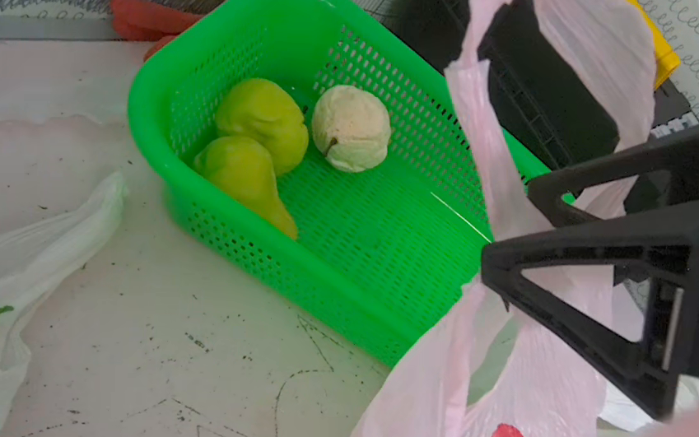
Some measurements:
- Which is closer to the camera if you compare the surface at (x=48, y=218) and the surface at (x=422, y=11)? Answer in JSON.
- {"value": "surface at (x=48, y=218)"}
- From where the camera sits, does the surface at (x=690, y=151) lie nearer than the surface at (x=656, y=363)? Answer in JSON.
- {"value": false}
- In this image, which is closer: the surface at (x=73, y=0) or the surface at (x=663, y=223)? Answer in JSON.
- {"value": "surface at (x=663, y=223)"}
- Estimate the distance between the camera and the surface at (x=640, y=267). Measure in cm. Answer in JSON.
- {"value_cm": 15.5}
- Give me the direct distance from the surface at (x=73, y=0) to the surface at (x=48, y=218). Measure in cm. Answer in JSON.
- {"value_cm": 19.6}
